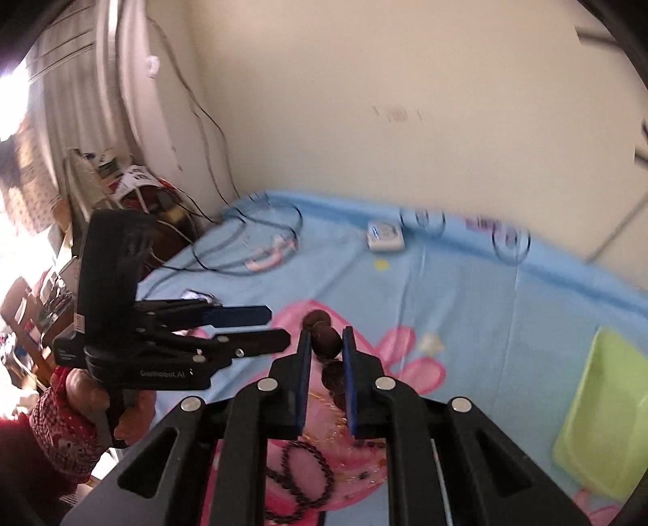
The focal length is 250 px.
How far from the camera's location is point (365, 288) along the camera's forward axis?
326 millimetres

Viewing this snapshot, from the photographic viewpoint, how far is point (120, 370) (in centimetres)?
8.7

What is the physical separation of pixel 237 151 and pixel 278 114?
0.684ft

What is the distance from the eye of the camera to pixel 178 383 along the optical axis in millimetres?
102

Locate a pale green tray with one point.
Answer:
[604, 409]

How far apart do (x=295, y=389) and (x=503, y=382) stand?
0.733 ft

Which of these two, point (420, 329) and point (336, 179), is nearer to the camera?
point (420, 329)

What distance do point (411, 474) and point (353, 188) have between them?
489 millimetres

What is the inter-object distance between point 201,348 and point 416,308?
0.789 feet

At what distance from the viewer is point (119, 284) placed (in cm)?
11.3

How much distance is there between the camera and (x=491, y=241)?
32.0 cm

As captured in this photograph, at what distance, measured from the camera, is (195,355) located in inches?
4.44

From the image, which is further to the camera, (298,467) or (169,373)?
(298,467)

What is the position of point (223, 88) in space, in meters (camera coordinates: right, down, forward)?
(-0.274, -0.505, 0.487)

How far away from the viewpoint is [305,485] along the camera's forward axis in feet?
0.49

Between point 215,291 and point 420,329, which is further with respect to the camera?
point 215,291

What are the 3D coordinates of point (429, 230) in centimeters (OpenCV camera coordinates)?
(17.0, -7.4, 38.0)

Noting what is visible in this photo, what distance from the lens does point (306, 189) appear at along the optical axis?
55.2 centimetres
